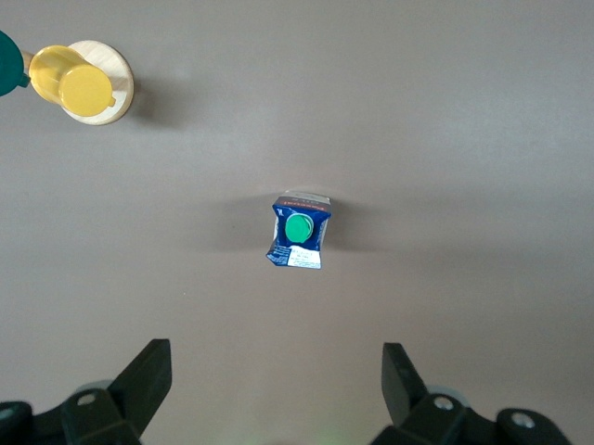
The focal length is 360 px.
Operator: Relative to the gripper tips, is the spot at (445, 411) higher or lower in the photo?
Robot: lower
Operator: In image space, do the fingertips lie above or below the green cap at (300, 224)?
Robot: below
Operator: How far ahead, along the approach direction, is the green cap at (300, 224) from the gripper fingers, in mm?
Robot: ~255mm
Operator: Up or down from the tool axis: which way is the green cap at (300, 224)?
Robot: up
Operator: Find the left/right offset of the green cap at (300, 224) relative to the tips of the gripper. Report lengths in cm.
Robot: right: 1.0cm
